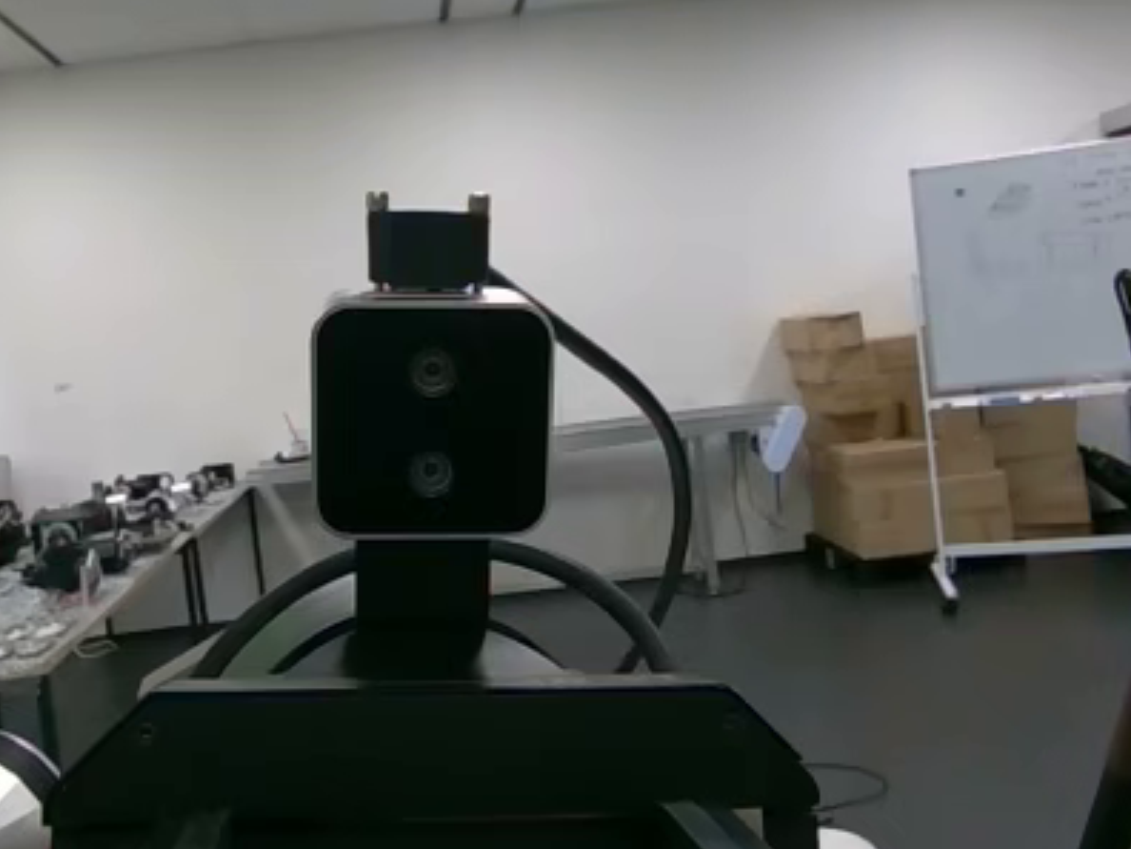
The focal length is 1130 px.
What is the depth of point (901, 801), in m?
2.663
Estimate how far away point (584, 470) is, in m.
4.867
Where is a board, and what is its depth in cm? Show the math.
Position in the image: (1046, 264)
Endpoints: (1021, 156), (1040, 384)
Size in pixels = √((1040 − 1021)² + (384 − 156)²) = 229 px
True size ≈ 82.5 cm
Distance = focal length × true size ÷ size in pixels = 1130 × 82.5 ÷ 229 = 407.1 cm
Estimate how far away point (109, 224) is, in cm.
505.8
